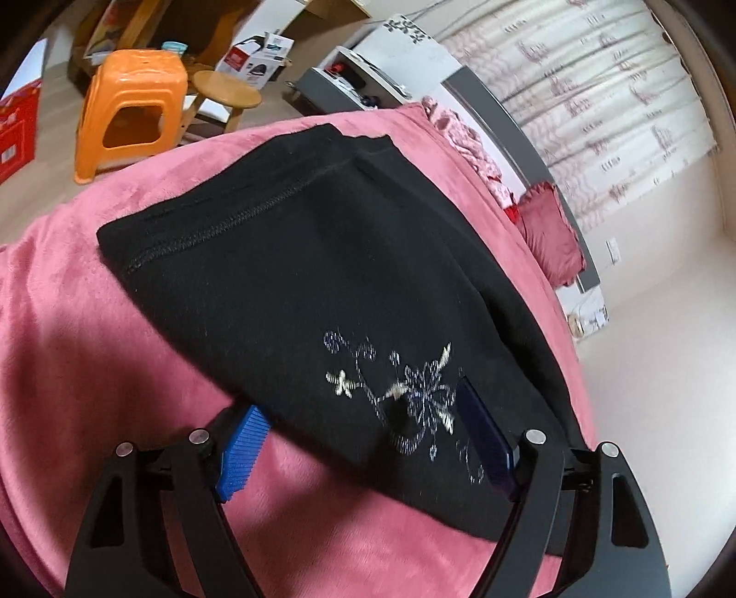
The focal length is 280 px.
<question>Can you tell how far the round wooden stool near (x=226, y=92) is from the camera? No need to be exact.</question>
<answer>~0.57 meters</answer>
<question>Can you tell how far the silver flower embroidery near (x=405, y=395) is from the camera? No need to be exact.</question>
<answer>~0.15 meters</answer>
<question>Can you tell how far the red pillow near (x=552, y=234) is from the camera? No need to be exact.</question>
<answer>~1.50 meters</answer>
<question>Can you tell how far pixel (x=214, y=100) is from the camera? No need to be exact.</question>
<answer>~0.54 meters</answer>
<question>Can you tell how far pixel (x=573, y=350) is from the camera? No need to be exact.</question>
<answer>~1.20 meters</answer>
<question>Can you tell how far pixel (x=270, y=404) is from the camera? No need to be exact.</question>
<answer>~0.10 meters</answer>
